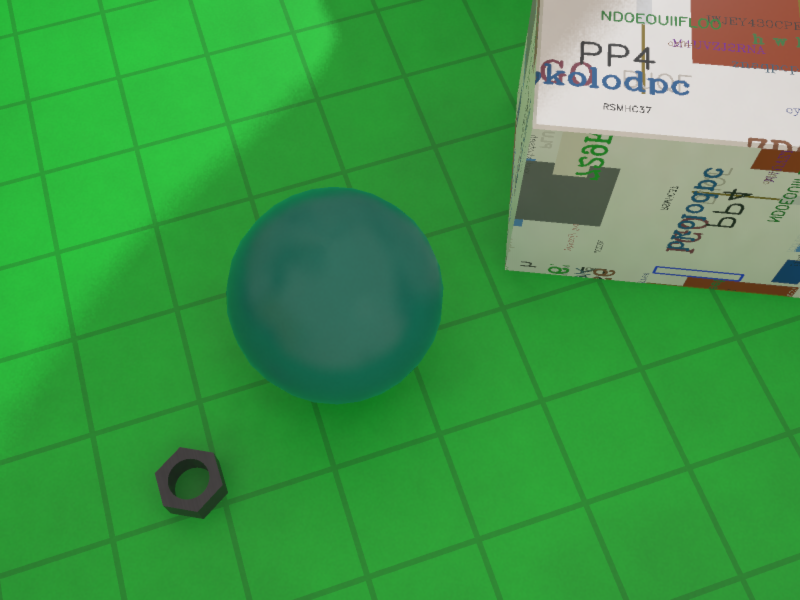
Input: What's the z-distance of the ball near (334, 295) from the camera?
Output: ~21.7 cm
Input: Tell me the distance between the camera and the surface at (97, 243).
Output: ~28.6 cm
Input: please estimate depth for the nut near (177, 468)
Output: ~24.9 cm
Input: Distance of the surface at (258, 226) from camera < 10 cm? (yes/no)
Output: no
